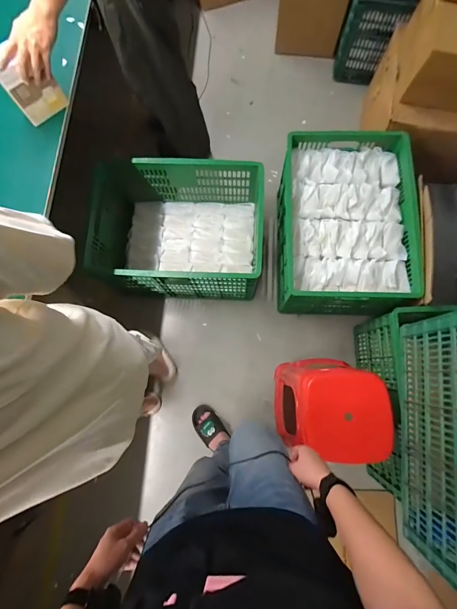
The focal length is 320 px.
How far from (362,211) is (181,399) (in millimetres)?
1092

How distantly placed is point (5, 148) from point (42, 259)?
39.58 inches

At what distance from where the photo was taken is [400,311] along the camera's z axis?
3.465 ft

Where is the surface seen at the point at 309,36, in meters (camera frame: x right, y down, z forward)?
(0.420, -1.396, 1.644)

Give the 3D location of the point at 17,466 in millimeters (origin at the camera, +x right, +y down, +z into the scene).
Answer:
(-272, 210, 408)

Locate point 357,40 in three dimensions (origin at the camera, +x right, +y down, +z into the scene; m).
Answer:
(0.607, -1.243, 1.487)

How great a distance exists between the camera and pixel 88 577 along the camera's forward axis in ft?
1.70

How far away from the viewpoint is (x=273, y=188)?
5.199 feet

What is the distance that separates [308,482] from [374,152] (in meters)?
1.22

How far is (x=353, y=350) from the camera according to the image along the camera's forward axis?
1437mm

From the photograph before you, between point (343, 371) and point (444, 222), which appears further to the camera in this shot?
point (444, 222)

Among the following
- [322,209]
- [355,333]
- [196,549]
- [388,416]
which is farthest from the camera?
[355,333]

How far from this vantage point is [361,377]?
96.8 centimetres

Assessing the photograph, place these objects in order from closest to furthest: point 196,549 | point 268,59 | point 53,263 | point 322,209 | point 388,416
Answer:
point 53,263
point 196,549
point 388,416
point 322,209
point 268,59

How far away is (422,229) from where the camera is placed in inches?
43.86

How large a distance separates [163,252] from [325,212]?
0.71 m

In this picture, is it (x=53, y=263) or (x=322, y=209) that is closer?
(x=53, y=263)

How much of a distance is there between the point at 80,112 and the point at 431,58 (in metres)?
1.17

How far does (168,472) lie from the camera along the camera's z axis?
1.31 m

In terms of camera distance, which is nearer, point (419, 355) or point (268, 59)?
point (419, 355)

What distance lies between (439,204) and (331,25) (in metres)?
1.06

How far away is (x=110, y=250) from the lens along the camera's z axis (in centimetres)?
133.7

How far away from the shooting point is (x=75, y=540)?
4.230 ft
